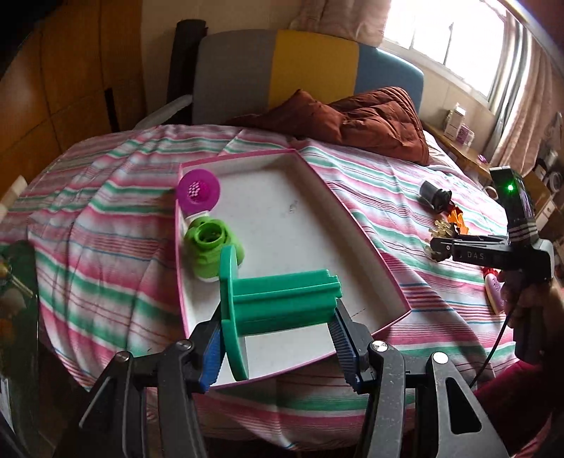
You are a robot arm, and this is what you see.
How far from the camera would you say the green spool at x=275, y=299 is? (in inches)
3.8 in.
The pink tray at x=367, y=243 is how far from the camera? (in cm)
21.9 cm.
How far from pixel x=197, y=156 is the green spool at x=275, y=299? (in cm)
35.9 cm.
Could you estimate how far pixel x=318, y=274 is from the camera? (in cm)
10.9 cm.
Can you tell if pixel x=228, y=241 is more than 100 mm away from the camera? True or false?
True.
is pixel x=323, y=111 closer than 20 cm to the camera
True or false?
False.
